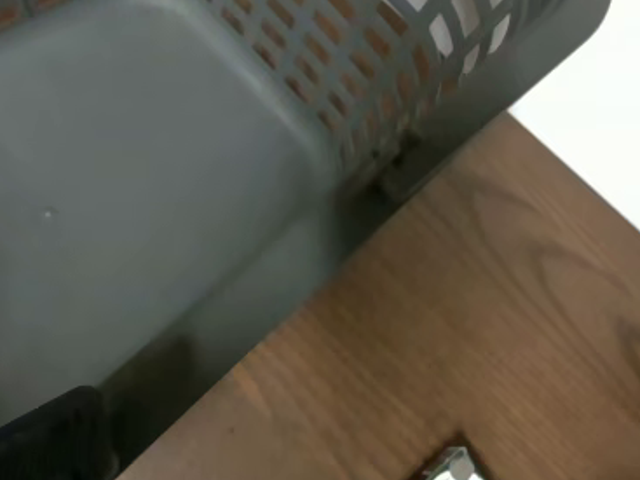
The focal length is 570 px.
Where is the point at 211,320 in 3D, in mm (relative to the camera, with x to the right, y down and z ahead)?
(-24, 18, 133)

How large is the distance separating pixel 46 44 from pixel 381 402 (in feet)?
1.114

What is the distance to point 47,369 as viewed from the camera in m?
0.344

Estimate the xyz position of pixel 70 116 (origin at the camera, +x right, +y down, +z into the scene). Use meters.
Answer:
(-0.161, -0.081, 0.383)

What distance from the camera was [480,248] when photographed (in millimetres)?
478

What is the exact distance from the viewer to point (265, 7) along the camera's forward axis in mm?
381

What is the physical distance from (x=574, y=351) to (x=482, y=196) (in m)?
0.156

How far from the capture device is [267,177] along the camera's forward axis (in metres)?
0.409

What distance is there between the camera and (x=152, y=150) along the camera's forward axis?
0.391 metres

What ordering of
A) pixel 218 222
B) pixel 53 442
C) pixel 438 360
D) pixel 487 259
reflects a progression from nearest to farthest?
1. pixel 53 442
2. pixel 218 222
3. pixel 438 360
4. pixel 487 259

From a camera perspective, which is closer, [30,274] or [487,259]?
[30,274]

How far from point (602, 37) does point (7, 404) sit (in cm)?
47.4

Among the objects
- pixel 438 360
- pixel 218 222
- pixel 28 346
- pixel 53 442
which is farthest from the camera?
pixel 438 360

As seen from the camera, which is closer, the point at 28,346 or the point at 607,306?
the point at 28,346

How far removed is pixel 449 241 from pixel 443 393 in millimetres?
124

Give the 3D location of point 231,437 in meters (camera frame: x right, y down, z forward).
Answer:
(-0.058, 0.131, 0.388)

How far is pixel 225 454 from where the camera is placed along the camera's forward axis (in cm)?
38.4

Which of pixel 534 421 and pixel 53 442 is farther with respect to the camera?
pixel 534 421

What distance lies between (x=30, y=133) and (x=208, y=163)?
4.31 inches

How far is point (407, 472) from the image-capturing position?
407mm

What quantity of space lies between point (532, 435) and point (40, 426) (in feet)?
1.406

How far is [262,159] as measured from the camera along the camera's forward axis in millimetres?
412

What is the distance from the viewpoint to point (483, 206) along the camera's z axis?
0.492 metres
